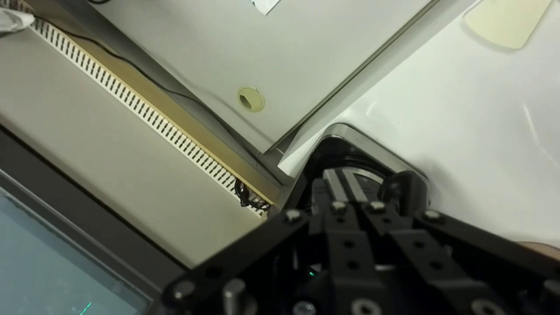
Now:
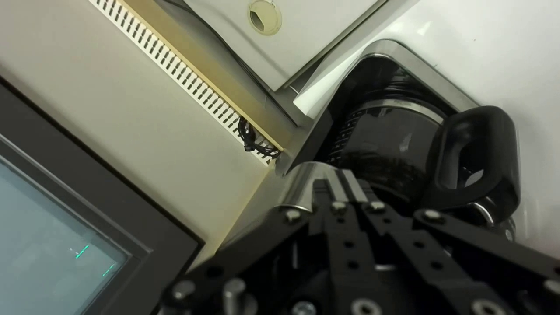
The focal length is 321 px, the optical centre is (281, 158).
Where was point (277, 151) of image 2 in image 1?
[268, 205]
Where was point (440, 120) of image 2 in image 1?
[381, 181]
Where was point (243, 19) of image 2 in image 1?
[234, 100]
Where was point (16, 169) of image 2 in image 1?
[64, 236]
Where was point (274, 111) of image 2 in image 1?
[263, 171]
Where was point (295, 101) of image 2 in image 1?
[279, 165]
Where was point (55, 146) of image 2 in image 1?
[94, 215]
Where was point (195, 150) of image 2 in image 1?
[200, 209]
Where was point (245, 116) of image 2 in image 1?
[239, 177]
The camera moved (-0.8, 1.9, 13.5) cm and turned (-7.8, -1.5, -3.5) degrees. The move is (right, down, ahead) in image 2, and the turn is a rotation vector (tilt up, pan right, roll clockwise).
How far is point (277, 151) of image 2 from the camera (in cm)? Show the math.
Same point in image 1: (268, 205)
Lens distortion: small
Corrected for the turn = (268, 205) rotated by (7.8, 1.5, 3.5) degrees = (275, 160)
Shift in y = 160 - 151 = 9 px, too small to triangulate
Estimated depth ≈ 62.7 cm
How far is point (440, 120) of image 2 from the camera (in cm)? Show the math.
Same point in image 1: (381, 181)
Lens distortion: small
Corrected for the turn = (381, 181) rotated by (7.8, 1.5, 3.5) degrees = (390, 144)
Shift in x = 390 - 440 = -50 px
Pixels from centre = 390 - 281 = 109 px
Depth = (focal length * move right - pixels from centre * move ahead) / shift = (321 * (-0.8) - 109 * 13.5) / (-50) = (-256.8 - 1471.5) / (-50) = -1728.3 / (-50) = 34.6 cm
